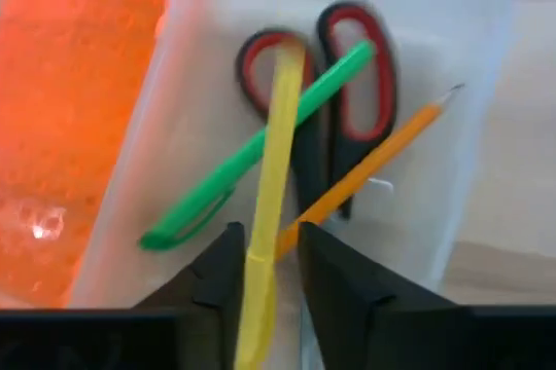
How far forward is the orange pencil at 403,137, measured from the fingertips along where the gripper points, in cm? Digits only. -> 4.7
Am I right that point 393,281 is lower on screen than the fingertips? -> yes
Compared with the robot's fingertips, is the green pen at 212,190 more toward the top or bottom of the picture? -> top
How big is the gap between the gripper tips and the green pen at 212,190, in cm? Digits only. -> 6.0
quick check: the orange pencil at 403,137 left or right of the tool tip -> right
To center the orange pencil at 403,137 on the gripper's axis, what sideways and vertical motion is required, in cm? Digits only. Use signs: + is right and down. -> [5.7, -2.5]
